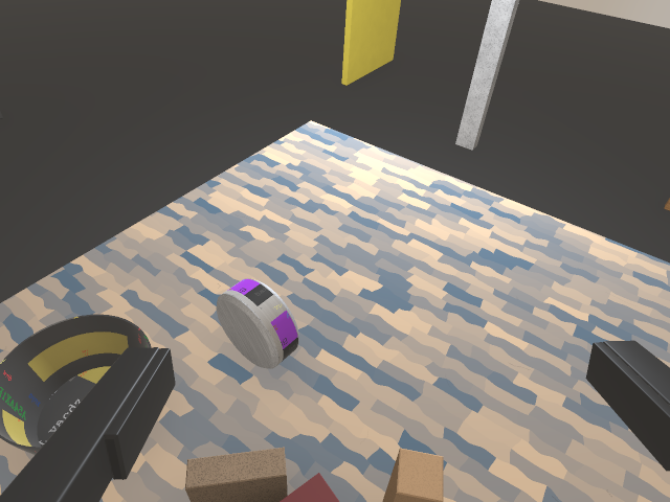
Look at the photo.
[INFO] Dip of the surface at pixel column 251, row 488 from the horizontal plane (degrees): 90°
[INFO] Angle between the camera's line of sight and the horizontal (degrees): 43°
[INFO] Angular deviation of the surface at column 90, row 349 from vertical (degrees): 14°
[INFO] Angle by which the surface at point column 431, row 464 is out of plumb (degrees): 90°
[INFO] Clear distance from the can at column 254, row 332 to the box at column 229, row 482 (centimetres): 8.5 cm
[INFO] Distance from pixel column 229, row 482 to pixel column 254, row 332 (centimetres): 12.4 cm
